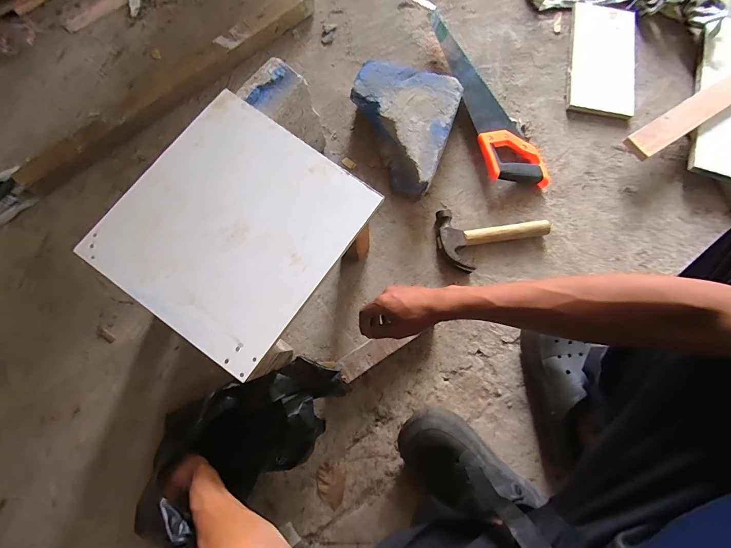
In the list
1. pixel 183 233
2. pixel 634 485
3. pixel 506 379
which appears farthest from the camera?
pixel 506 379

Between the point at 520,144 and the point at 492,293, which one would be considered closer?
the point at 492,293

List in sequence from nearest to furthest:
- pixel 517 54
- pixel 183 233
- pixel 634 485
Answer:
pixel 634 485 < pixel 183 233 < pixel 517 54

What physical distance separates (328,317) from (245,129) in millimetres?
340

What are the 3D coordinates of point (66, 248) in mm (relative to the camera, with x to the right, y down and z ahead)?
(-572, -49, 648)

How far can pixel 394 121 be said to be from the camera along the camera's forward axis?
636 mm

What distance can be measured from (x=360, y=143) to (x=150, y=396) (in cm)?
61.9

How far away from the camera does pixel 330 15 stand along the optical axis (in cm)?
76.3

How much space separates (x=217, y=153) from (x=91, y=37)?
610 mm

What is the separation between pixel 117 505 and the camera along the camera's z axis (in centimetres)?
56.2

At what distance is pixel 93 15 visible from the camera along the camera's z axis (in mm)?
753

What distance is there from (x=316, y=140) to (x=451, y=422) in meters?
0.544

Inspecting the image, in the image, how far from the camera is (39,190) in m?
0.656

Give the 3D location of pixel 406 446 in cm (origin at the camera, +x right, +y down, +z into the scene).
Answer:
(6.1, 25.6, 50.3)

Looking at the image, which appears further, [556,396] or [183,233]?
[556,396]

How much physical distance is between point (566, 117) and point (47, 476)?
1189 mm

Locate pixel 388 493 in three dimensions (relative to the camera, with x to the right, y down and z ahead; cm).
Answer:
(3.9, 37.1, 57.1)

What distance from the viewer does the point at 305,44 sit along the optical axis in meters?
0.754

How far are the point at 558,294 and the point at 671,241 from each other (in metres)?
0.517

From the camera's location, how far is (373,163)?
698 mm

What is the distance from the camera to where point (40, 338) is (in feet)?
2.000

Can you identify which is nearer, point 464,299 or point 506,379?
point 464,299

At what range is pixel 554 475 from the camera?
23.03 inches
